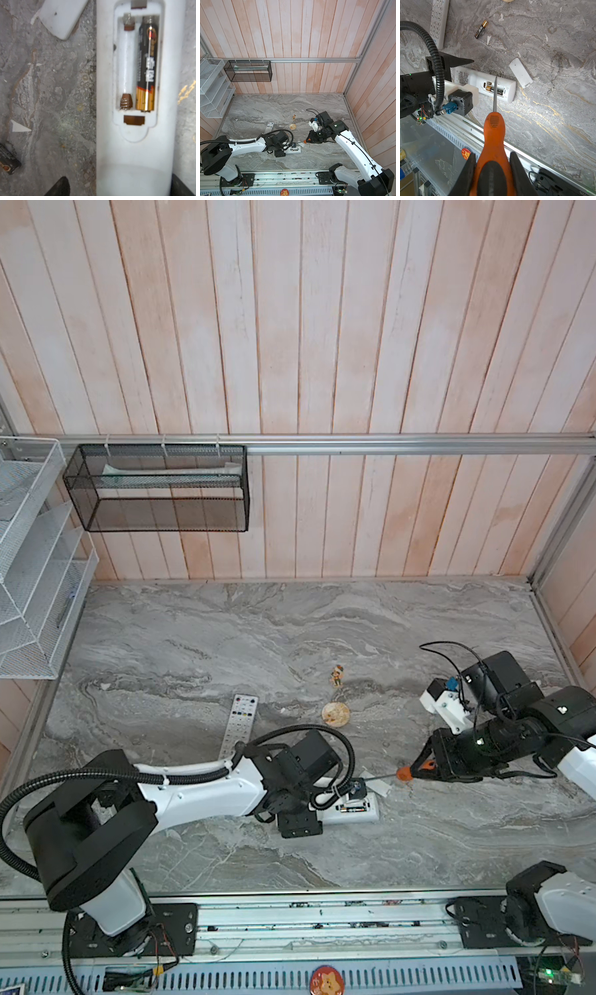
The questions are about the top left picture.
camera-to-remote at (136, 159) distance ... 7.8 cm
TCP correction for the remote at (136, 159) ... Right: 1.2 cm; up: 2.7 cm
